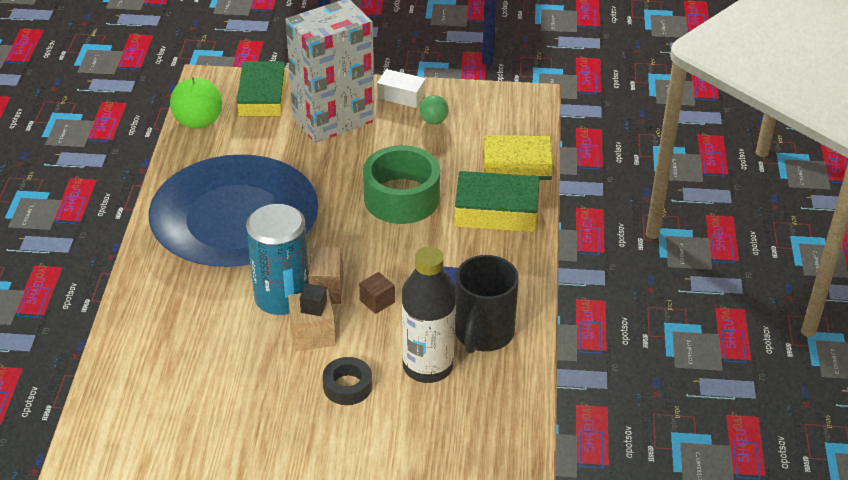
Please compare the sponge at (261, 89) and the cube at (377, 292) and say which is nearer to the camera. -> the cube
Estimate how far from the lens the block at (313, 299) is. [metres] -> roughly 1.53 m
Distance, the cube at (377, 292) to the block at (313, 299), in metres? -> roughly 0.09 m
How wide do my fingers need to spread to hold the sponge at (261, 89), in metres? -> roughly 0.06 m
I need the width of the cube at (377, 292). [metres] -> roughly 0.04 m
